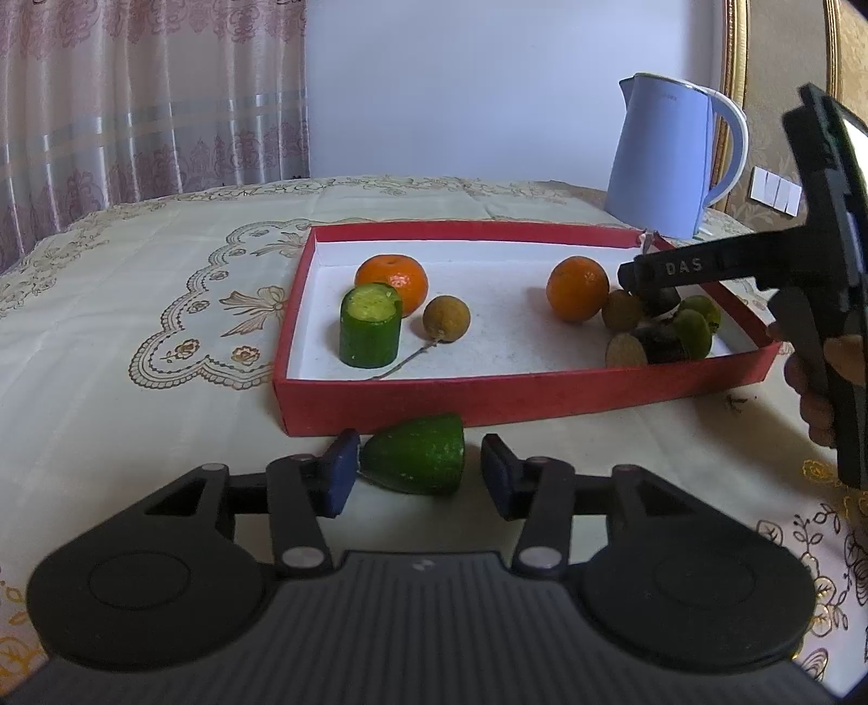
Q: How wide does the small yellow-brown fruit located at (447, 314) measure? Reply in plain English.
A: Around 2.7 cm across.
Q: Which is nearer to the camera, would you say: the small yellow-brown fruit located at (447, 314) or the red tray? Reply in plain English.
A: That would be the red tray.
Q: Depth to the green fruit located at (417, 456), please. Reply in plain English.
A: Its depth is about 14.0 cm.
